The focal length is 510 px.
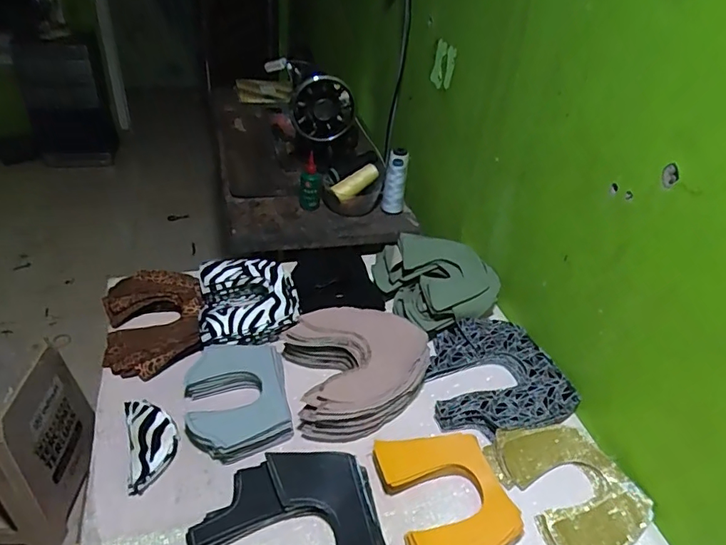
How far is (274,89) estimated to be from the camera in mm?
1487

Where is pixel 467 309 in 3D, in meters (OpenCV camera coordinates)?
(0.155, 0.056, 0.753)

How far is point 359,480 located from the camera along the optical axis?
551 millimetres

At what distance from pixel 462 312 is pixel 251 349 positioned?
30.8 cm

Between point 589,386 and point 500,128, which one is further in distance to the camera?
point 500,128

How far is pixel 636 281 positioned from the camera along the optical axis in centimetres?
56.3

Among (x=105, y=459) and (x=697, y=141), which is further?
(x=105, y=459)

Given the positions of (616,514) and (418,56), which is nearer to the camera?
(616,514)

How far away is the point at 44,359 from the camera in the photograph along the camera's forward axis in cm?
111.3

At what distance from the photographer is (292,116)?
1.034 m

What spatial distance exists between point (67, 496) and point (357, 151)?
40.08 inches

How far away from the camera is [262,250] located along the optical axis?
3.118ft

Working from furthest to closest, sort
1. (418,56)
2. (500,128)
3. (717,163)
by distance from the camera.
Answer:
(418,56), (500,128), (717,163)

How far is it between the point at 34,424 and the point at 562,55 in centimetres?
118.9

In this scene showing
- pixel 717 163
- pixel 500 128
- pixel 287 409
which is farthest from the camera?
pixel 500 128

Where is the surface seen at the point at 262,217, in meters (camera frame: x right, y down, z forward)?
(-0.201, -0.111, 1.016)

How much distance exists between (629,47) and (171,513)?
0.698 metres

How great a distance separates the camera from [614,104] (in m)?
0.574

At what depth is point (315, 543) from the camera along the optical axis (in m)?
0.523

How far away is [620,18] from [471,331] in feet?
1.404

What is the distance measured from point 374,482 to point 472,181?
20.86 inches

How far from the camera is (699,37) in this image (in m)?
0.467

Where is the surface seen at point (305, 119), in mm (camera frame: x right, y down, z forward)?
(-115, -305, 1010)
